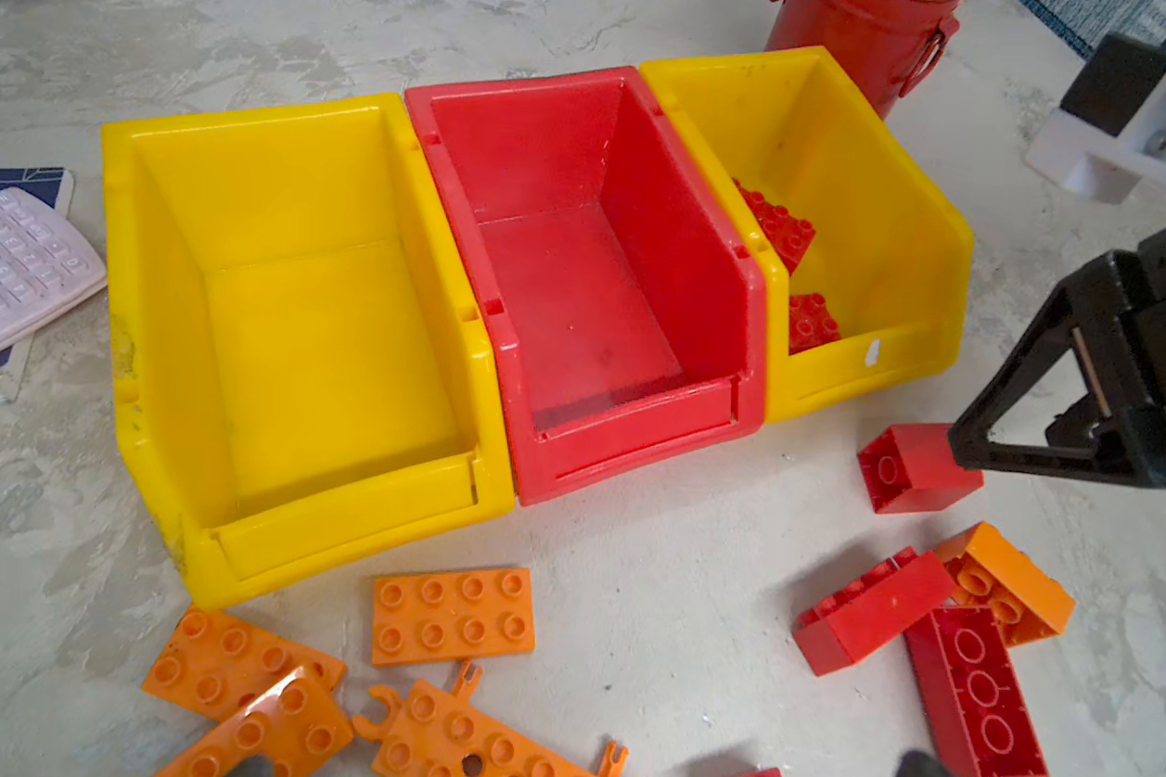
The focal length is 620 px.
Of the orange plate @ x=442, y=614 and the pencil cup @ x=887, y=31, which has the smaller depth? The nearer one is the orange plate.
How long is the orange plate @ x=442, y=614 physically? Somewhere around 62 millimetres.
